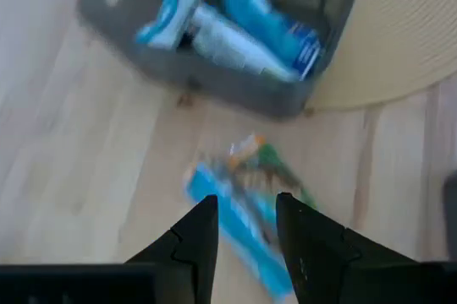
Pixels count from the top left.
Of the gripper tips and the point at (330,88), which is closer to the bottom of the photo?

The gripper tips

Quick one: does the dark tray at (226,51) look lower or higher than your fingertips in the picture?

Higher

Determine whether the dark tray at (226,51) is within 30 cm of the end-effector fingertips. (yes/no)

Yes

